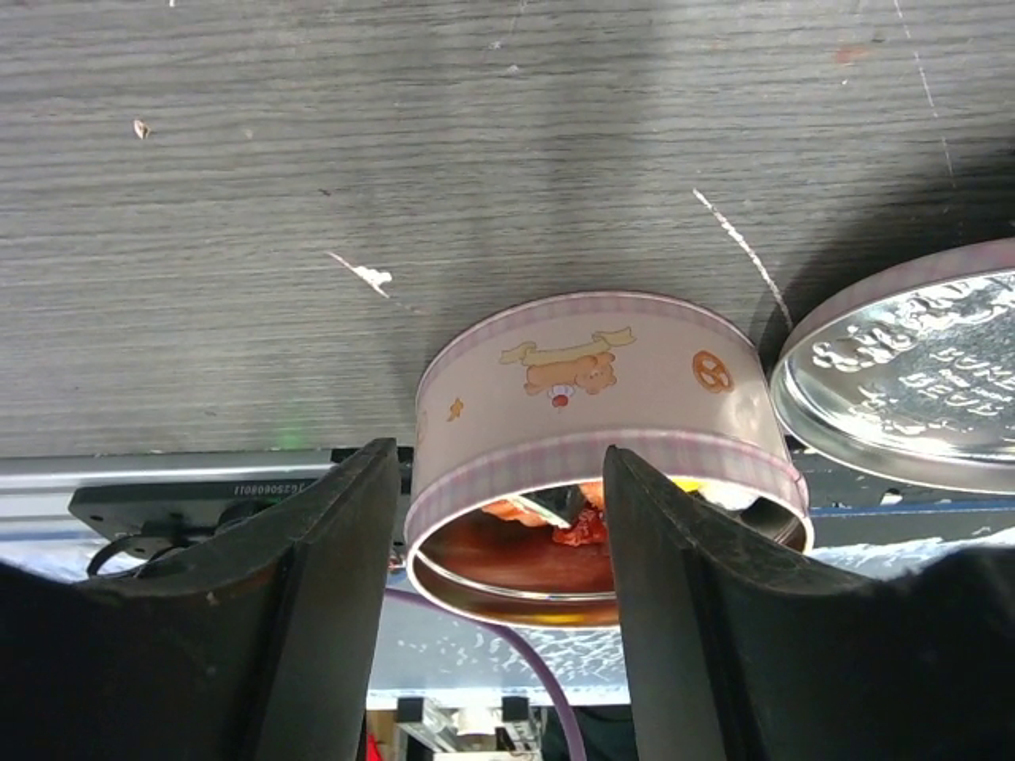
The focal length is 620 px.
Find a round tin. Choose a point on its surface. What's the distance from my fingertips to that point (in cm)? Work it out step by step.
Where the fingertips would meet: pixel (499, 454), depth ≈ 14.9 cm
Round tin: pixel (559, 379), depth ≈ 17.9 cm
Ahead = object depth - fingertip depth = 17.9 - 14.9 = 3.0 cm
Right of the fingertips ≈ 1.7 cm
Down from the fingertips ≈ -1.8 cm
Total distance = √(ahead² + right² + down²) = √(3.0² + 1.7² + (-1.8)²) = 3.9 cm
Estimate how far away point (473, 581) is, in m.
0.244
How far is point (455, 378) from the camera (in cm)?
20.2
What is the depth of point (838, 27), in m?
0.134
